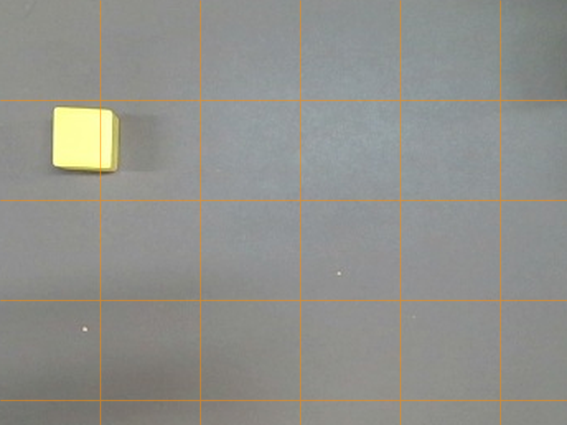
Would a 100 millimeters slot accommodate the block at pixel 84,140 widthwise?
Yes

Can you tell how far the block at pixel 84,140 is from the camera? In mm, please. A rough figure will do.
540 millimeters

